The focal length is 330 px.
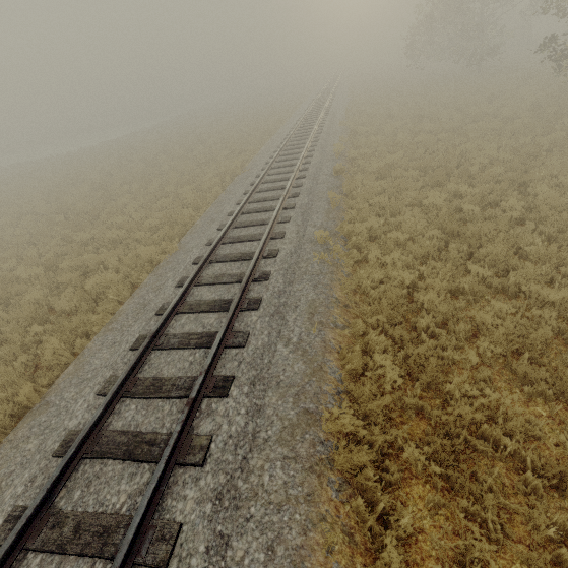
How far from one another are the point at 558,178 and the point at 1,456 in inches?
614

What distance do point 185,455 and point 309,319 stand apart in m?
3.28

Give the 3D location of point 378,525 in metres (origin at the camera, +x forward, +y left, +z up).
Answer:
(4.04, -1.18, -3.03)

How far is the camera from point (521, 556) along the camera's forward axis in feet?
11.2

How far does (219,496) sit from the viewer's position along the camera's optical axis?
414 centimetres

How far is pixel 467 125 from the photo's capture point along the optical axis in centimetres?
1676

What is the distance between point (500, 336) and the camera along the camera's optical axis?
545 cm

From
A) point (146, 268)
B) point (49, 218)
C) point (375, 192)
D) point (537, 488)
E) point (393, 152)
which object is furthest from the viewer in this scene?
point (49, 218)

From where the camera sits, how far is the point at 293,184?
43.5 ft

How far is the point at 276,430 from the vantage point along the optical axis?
4818mm

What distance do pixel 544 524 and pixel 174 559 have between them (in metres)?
4.04

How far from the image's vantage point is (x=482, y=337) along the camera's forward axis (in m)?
5.79

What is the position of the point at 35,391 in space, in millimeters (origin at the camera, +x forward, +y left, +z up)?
(6637, 4956, -2146)

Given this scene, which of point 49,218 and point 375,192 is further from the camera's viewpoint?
point 49,218

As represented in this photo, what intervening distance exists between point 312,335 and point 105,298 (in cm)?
668

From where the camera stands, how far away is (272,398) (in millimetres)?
5281

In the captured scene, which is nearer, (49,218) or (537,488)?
(537,488)

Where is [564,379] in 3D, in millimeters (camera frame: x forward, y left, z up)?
(4642, -4107, -1398)

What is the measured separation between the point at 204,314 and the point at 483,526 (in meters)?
5.82

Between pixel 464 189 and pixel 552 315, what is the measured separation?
5856 millimetres

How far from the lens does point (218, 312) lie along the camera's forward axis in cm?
723

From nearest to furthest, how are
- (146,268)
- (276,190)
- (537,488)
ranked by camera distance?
(537,488) < (146,268) < (276,190)

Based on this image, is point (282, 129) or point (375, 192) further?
point (282, 129)
